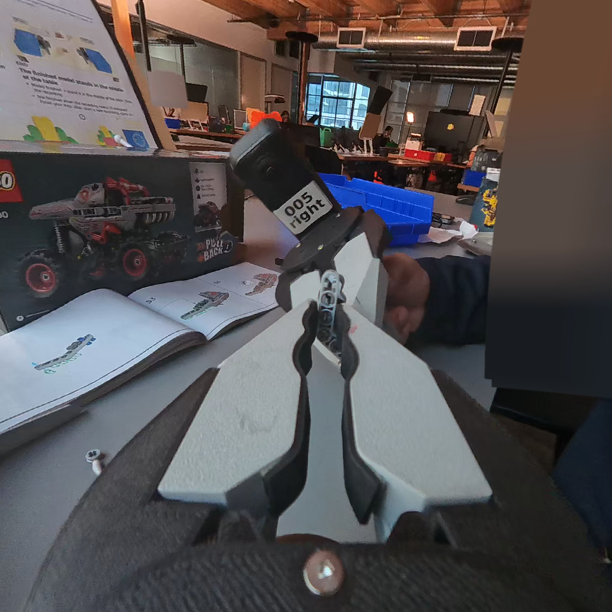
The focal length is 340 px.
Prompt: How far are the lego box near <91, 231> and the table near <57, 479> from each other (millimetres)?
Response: 230

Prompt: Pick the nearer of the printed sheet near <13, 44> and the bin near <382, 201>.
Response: printed sheet

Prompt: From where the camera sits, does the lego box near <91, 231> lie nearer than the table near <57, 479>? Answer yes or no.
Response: No.

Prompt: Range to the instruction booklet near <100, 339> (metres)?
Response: 0.290

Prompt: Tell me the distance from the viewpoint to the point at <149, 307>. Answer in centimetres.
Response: 36.4

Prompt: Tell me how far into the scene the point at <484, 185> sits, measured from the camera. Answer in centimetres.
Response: 86.7

